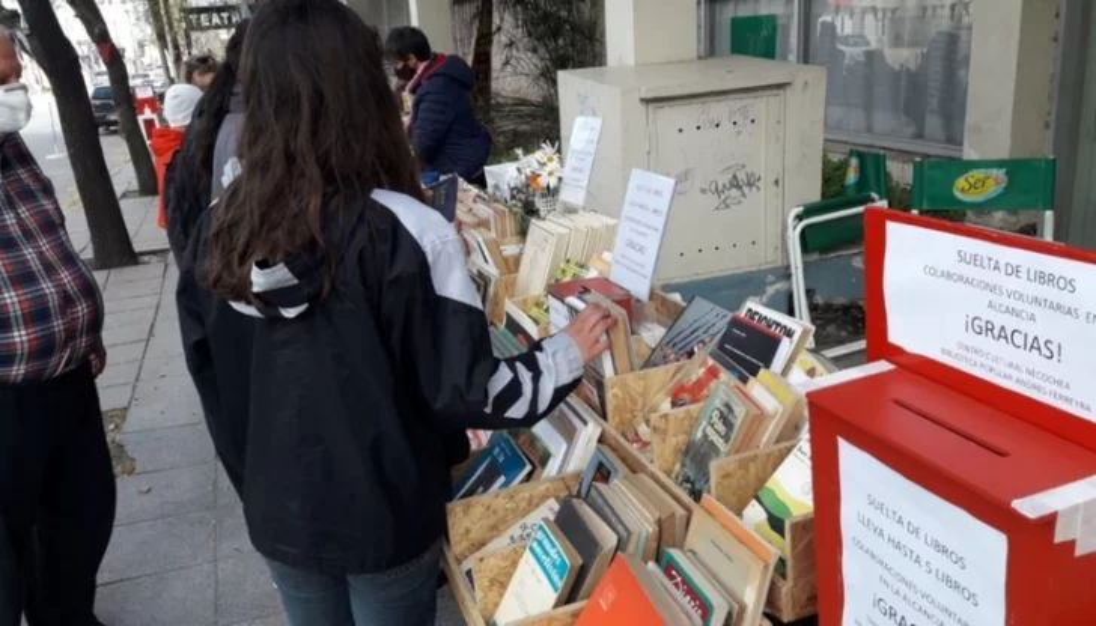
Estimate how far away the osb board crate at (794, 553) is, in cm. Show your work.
Edge pixels: (746, 452), (800, 620)
True span: about 26.0 cm
Span in pixels = sqrt((800 - 746)^2 + (620 - 452)^2) = 176 px
Focal length: about 930 px
Distance = focal length * true span / span in pixels = 930 * 26.0 / 176 = 137.4 cm
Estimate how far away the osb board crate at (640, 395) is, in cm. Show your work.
Edge pixels: (682, 362), (621, 434)
True span: about 20.0 cm
Span in pixels = sqrt((682 - 621)^2 + (434 - 362)^2) = 94 px
Distance = focal length * true span / span in pixels = 930 * 20.0 / 94 = 197.9 cm
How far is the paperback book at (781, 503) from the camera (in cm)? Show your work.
Edge pixels: (806, 430), (785, 577)
True span: about 23.7 cm
Span in pixels = sqrt((806 - 785)^2 + (577 - 430)^2) = 148 px
Distance = focal length * true span / span in pixels = 930 * 23.7 / 148 = 148.9 cm
